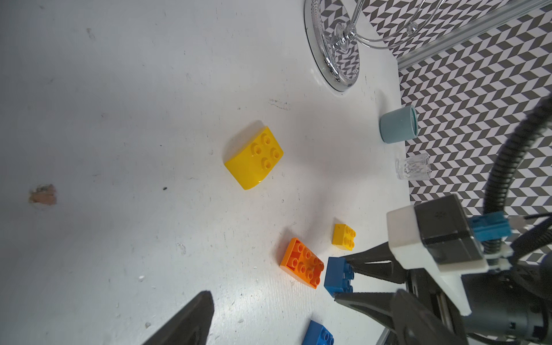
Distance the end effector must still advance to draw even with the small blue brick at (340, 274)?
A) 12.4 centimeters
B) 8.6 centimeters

B

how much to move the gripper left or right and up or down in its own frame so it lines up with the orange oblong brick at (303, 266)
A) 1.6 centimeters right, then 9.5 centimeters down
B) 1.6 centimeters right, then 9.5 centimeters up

A

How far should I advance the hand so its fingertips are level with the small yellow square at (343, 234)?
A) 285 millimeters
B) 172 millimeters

B

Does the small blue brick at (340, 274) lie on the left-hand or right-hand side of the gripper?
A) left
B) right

B

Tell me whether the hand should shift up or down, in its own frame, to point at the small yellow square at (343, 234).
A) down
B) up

A

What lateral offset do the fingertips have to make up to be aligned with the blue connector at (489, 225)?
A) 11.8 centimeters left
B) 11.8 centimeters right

B

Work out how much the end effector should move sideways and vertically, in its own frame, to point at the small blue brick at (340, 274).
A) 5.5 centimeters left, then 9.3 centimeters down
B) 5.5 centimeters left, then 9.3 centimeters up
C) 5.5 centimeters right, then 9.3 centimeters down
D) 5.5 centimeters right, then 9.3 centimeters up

C

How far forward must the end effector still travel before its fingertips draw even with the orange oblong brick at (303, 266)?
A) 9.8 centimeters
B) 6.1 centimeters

A

